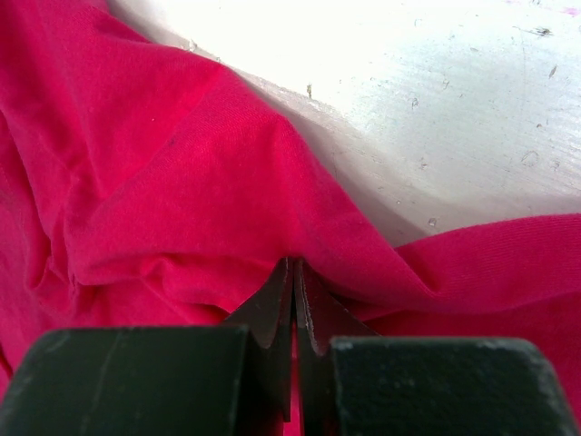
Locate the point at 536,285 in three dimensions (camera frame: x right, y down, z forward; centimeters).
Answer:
(7.1, 1.9, 10.6)

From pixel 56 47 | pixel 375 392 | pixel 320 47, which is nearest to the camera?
pixel 375 392

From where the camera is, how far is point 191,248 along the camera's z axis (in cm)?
15.8

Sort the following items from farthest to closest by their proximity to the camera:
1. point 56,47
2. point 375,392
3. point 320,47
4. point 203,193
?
point 56,47 > point 203,193 > point 320,47 > point 375,392

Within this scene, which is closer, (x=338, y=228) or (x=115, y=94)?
(x=338, y=228)

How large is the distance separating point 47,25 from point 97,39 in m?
0.04

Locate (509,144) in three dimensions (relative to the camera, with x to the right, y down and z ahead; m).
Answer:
(0.065, -0.024, 0.109)

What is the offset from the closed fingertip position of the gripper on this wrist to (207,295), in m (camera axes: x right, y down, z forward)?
(-0.040, 0.015, 0.012)

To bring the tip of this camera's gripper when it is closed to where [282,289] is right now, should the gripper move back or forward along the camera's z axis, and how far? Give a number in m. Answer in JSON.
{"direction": "back", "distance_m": 0.043}

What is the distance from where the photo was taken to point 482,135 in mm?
112

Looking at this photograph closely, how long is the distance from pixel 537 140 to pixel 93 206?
0.20 meters

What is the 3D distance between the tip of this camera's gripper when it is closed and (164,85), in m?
0.10

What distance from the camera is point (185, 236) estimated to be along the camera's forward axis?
157 millimetres

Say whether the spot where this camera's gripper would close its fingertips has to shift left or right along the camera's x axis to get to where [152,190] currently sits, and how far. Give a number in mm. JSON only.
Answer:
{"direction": "left", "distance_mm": 64}

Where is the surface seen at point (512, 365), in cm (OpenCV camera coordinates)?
(1.9, 1.3, 3.1)

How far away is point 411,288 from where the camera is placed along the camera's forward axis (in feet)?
0.38

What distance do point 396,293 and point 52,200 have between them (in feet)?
0.67

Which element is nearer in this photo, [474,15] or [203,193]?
[474,15]

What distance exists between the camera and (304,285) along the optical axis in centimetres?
11.0

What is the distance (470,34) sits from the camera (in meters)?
0.11

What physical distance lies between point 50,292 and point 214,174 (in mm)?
171

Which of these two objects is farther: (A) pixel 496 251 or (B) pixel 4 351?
(B) pixel 4 351

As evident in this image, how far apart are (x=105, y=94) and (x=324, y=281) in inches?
5.14

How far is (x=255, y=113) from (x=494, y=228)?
3.62 inches

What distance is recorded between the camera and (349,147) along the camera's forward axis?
132mm

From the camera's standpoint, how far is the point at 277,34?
13.5 centimetres

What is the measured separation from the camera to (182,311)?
17.4cm
